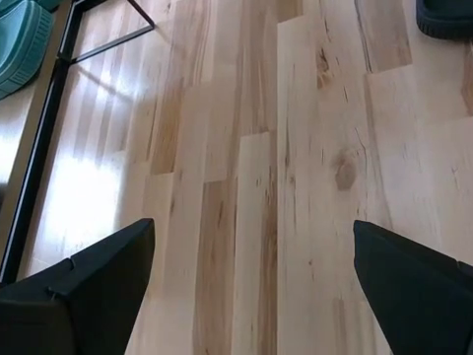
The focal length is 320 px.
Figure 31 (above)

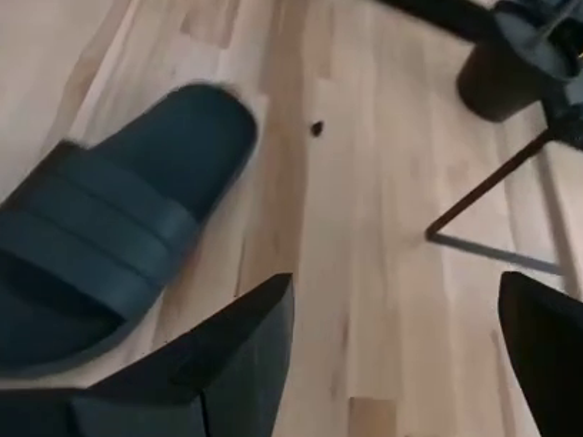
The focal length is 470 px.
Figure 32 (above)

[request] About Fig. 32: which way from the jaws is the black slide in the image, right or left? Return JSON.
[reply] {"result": "left"}
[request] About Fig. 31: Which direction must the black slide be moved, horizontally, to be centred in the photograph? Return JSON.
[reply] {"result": "left"}
